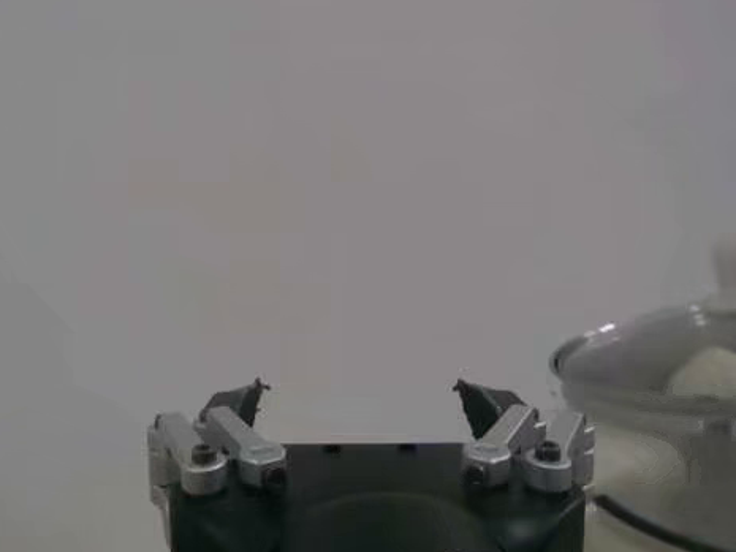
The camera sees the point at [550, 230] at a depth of 606 millimeters.
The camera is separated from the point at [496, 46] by 594 millimeters.
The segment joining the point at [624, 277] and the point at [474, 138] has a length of 237 millimeters.
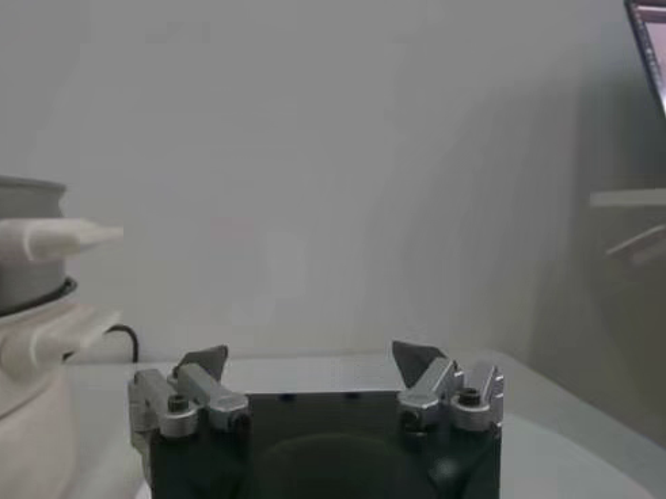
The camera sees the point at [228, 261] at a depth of 593 millimeters.
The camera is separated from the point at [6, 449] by 232 millimeters.
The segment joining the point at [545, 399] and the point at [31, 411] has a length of 476 millimeters.
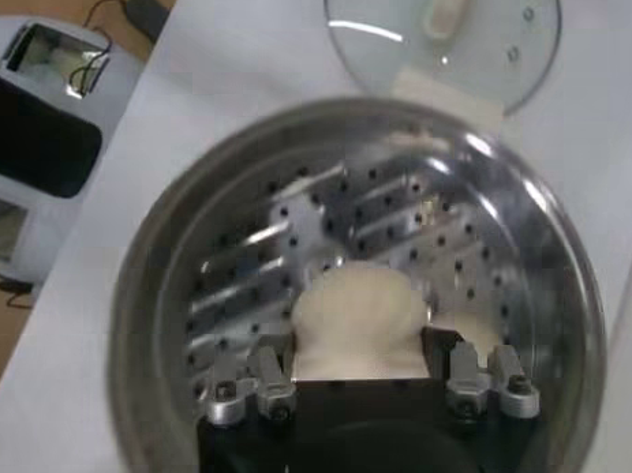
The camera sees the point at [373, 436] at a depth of 131 millimeters.
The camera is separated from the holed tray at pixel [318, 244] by 338 millimeters.
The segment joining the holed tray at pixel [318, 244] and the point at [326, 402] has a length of 191 millimeters.
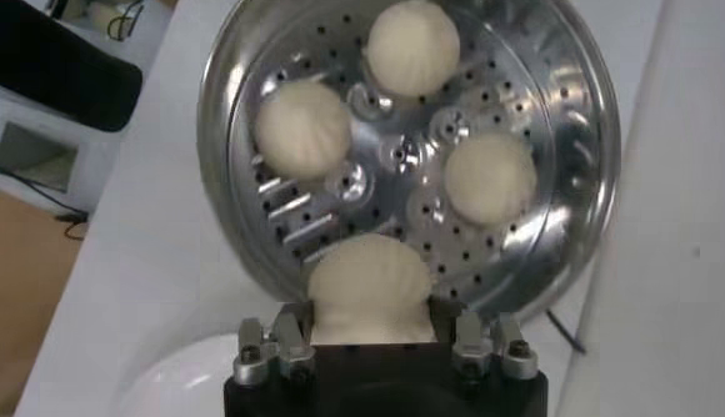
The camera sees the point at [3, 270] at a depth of 1114 millimeters.
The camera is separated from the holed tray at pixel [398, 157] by 350 millimeters.
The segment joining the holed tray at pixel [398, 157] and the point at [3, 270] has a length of 1289 millimeters.
